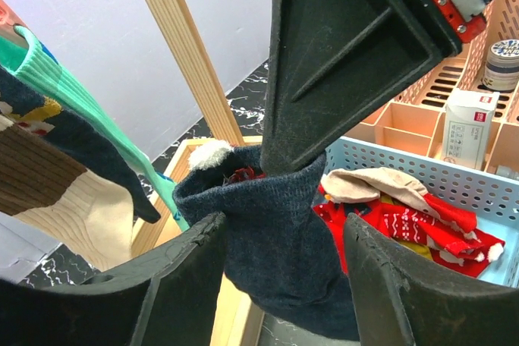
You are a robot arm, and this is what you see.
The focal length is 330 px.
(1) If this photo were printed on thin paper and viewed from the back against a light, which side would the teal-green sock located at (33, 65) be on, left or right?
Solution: right
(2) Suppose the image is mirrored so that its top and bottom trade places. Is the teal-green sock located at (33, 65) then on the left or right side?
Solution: left
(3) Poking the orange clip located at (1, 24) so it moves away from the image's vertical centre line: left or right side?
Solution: right
